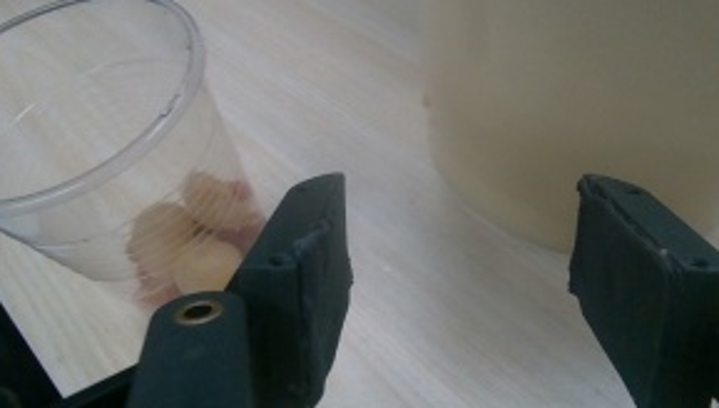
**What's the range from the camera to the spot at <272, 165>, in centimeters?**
Roughly 23.6 cm from the viewpoint.

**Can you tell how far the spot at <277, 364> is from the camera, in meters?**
The depth is 0.076 m.

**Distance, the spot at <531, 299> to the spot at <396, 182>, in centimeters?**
Looks like 7.1 cm.

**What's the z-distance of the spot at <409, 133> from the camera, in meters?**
Maybe 0.236 m.

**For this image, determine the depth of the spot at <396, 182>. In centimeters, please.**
I'd say 22.2 cm.

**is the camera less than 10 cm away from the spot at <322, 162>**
No

